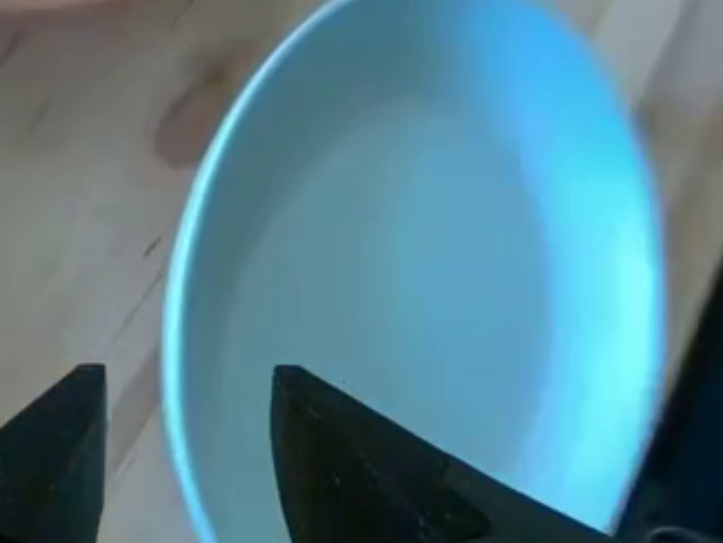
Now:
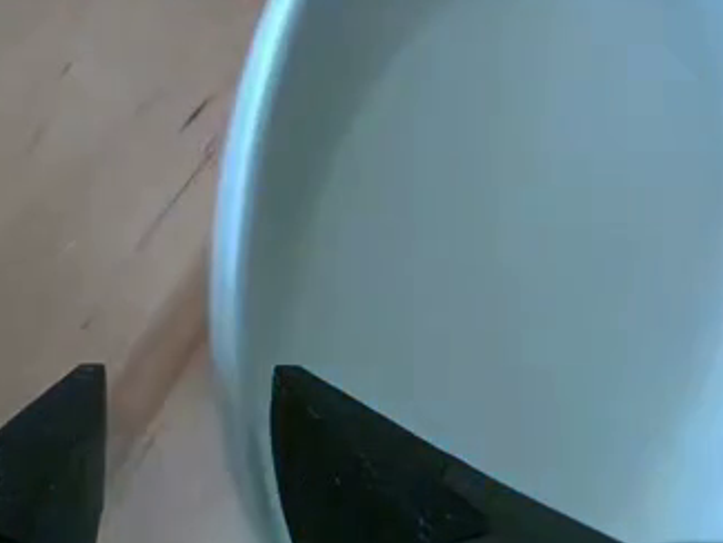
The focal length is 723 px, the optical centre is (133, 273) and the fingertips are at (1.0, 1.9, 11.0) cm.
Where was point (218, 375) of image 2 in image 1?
[166, 434]
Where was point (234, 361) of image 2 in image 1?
[178, 422]
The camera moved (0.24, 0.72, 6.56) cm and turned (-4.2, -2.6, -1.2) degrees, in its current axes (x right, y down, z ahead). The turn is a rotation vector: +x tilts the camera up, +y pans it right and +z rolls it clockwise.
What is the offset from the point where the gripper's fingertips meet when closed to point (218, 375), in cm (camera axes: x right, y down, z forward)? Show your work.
In image 1: (166, 434)
Lens distortion: small
Without the rotation = (166, 434) rotated by (4.2, 2.6, 1.2) degrees = (196, 381)
Parallax in x = 196 − 218 = -22 px
Pixels from centre = 196 − 133 = 63 px
Depth = (focal length × move right − pixels from centre × move ahead) / parallax = (723 × 0.24 − 63 × 6.56) / (-22) = (173.52 − 413.28) / (-22) = -239.76 / (-22) = 10.9 cm
Right of the camera = (x − centre x) × depth / focal length = (218 − 133) × 10.9 / 723 = 1.3 cm
Down from the camera = (y − centre y) × depth / focal length = (375 − 273) × 10.9 / 723 = 1.5 cm
From the fingertips = (right, down, depth) − fingertips = (1.3, 1.5, 10.9) − (1.0, 1.9, 11.0) = (0.3, -0.4, -0.1) cm
Would the fingertips close on that exact spot? yes
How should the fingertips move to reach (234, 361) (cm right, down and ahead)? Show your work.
In image 1: (178, 422)
Lens distortion: small
Without the rotation = (178, 422) rotated by (4.2, 2.6, 1.2) degrees = (208, 369)
Parallax in x = 208 − 234 = -26 px
Pixels from centre = 208 − 133 = 75 px
Depth = (focal length × move right − pixels from centre × move ahead) / parallax = (723 × 0.24 − 75 × 6.56) / (-26) = (173.52 − 492) / (-26) = -318.48 / (-26) = 12.2 cm
Right of the camera = (x − centre x) × depth / focal length = (234 − 133) × 12.2 / 723 = 1.7 cm
Down from the camera = (y − centre y) × depth / focal length = (361 − 273) × 12.2 / 723 = 1.5 cm
From the fingertips = (right, down, depth) − fingertips = (1.7, 1.5, 12.2) − (1.0, 1.9, 11.0) = (0.7, -0.4, 1.2) cm
Would the fingertips close on that exact spot? maybe
